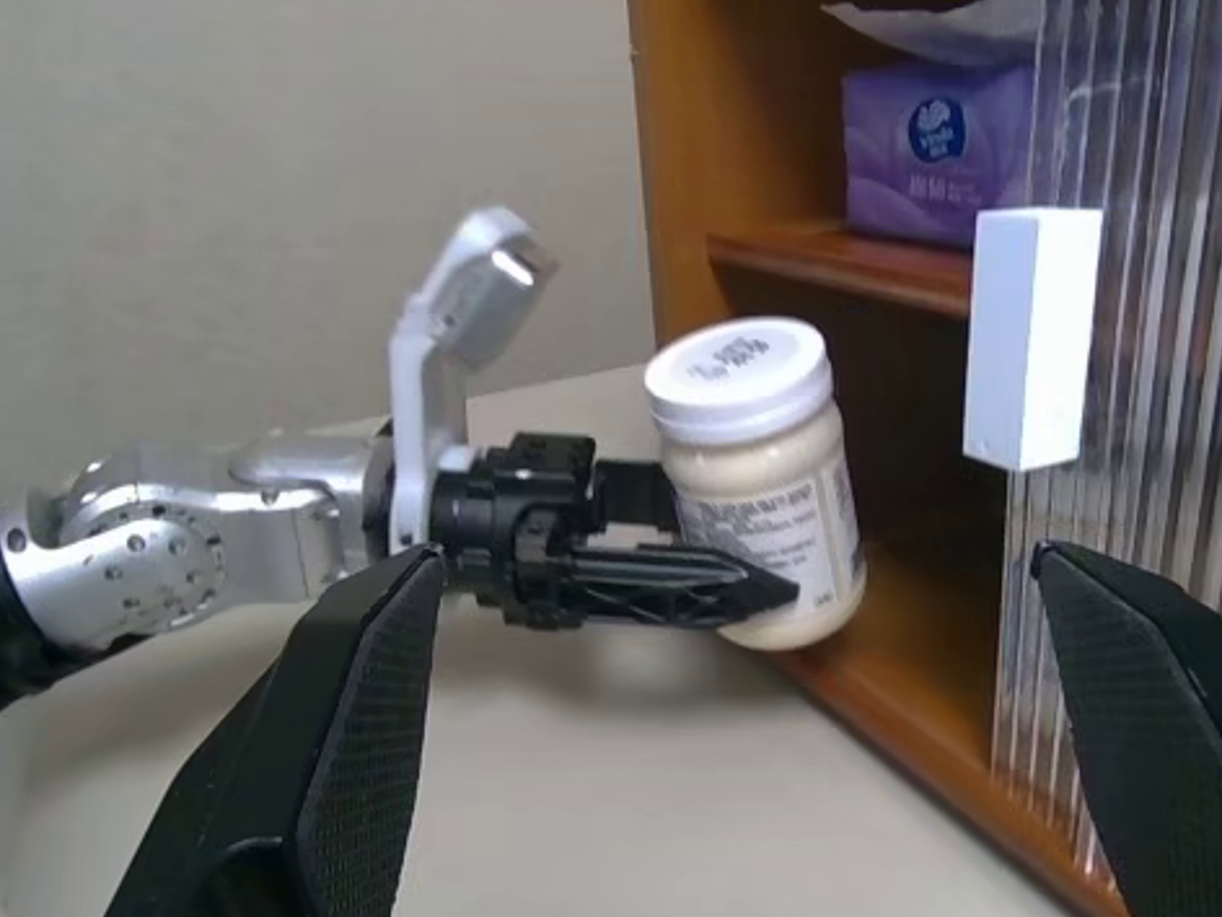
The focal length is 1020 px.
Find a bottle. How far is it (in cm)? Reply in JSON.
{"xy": [741, 405], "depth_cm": 29.9}
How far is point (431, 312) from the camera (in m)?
0.298
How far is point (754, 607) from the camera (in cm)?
32.1
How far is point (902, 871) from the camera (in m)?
0.319
